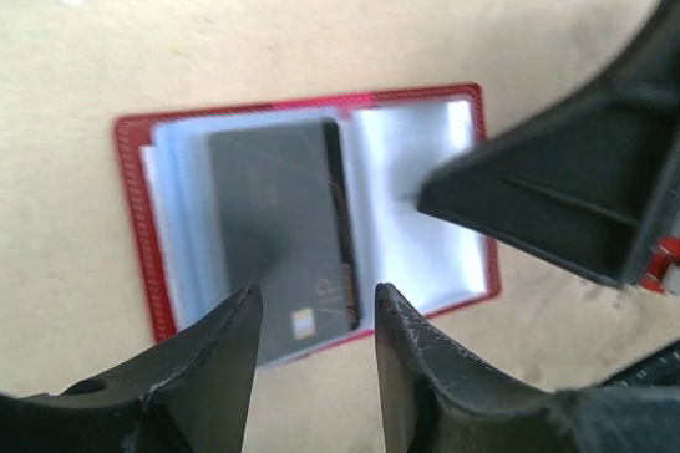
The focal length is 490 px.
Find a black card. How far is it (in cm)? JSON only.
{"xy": [278, 174], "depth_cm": 17.9}
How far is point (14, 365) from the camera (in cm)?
16.0
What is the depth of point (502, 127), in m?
0.240
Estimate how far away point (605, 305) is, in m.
0.282
